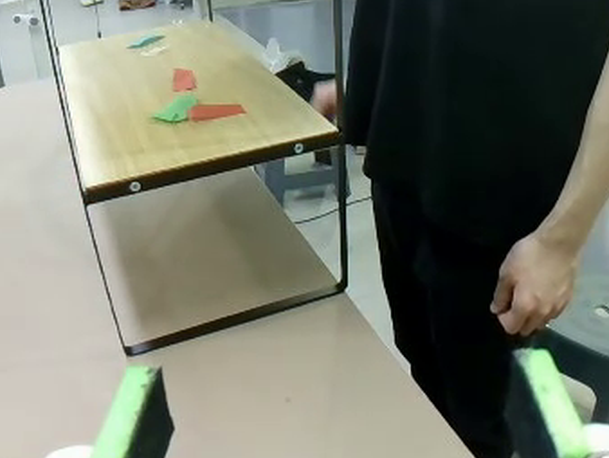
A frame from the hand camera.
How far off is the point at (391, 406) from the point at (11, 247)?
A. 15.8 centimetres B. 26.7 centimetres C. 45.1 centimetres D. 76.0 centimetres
C. 45.1 centimetres
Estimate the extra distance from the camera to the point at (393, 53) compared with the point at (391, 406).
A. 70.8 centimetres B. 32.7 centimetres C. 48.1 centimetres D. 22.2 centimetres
D. 22.2 centimetres
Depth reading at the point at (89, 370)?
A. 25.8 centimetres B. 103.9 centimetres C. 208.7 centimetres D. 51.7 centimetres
D. 51.7 centimetres
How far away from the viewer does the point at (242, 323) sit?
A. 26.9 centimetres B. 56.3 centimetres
B. 56.3 centimetres
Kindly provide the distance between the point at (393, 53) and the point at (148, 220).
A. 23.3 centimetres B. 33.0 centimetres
B. 33.0 centimetres
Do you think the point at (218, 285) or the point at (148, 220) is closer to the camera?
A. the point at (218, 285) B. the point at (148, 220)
A. the point at (218, 285)
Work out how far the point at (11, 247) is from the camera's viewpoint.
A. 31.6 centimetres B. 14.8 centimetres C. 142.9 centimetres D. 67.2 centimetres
D. 67.2 centimetres
